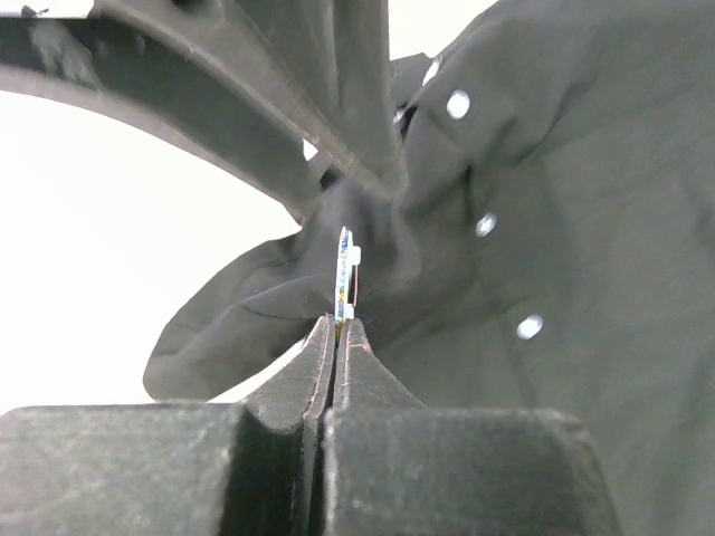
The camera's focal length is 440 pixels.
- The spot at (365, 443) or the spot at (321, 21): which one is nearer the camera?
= spot at (365, 443)
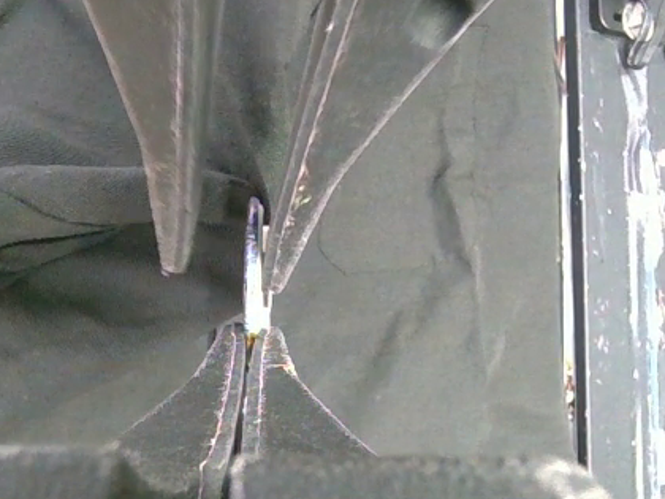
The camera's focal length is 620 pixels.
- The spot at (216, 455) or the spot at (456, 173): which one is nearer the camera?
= spot at (216, 455)
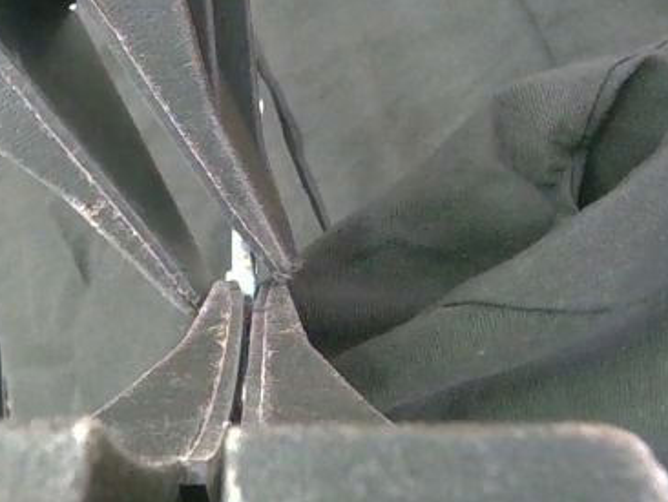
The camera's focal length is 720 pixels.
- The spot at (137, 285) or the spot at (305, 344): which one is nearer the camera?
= spot at (305, 344)
